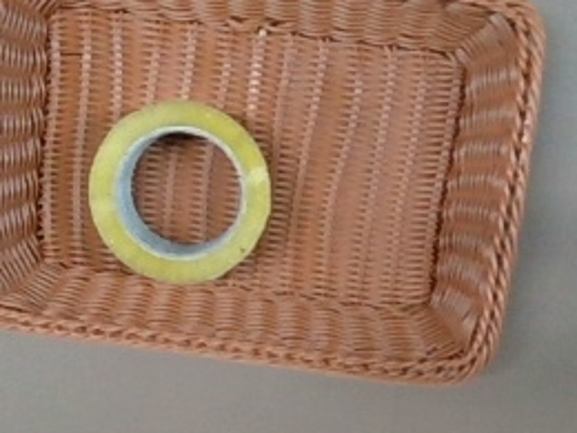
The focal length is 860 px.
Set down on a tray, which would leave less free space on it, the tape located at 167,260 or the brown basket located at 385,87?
The brown basket.
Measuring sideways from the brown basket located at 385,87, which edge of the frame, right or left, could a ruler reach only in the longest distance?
Left.
